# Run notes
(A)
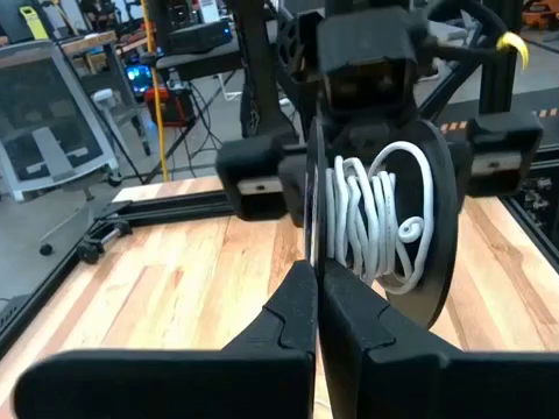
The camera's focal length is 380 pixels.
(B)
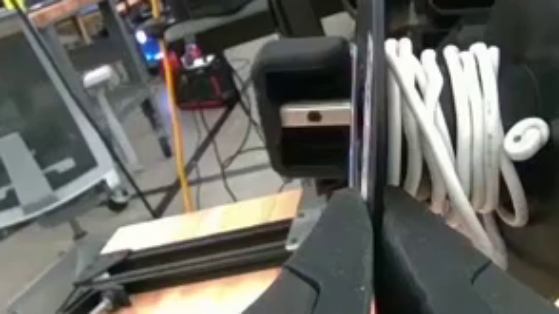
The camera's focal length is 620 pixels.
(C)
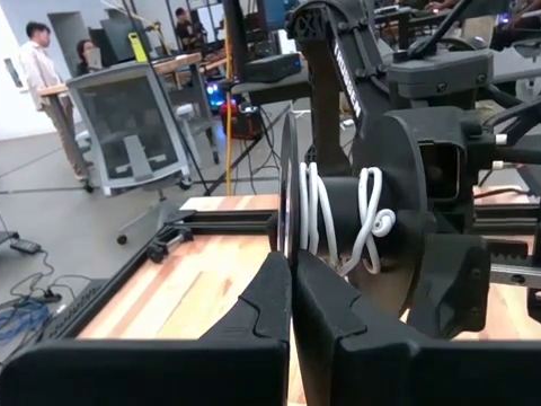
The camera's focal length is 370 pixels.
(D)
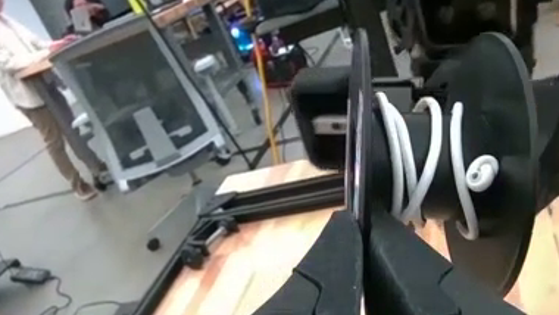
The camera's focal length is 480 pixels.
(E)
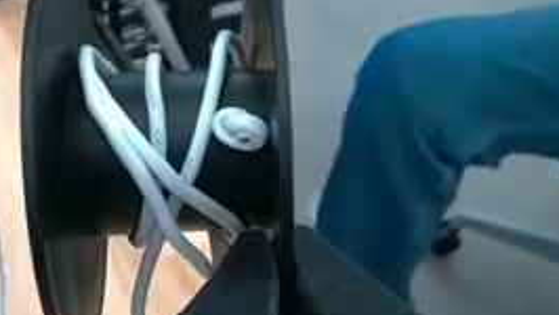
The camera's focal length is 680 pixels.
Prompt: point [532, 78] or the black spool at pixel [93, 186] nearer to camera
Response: It's the black spool at pixel [93, 186].

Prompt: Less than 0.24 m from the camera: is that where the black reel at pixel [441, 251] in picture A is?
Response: yes

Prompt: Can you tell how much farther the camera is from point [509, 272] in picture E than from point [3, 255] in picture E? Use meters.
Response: That's about 0.93 m.

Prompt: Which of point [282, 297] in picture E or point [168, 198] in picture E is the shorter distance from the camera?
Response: Point [282, 297] in picture E is nearer.

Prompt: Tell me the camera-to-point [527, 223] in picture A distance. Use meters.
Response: About 0.55 m from the camera.

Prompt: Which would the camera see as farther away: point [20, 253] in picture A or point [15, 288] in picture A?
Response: It would be point [20, 253] in picture A.

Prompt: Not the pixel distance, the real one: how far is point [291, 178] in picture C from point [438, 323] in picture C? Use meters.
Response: 0.11 m or so.

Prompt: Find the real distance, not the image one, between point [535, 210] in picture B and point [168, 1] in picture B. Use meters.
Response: Looks like 1.05 m.

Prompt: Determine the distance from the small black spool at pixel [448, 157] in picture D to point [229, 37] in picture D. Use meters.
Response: It comes to 3.27 m.

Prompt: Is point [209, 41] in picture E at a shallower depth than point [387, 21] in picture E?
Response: yes

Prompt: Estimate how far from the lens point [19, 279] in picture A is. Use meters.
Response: I'd estimate 2.09 m.

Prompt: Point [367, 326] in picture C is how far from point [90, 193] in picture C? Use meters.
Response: Somewhere around 3.71 m.

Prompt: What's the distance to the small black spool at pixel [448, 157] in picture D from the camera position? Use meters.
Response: It's roughly 0.13 m from the lens.

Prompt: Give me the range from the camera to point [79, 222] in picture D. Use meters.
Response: I'd estimate 3.20 m.

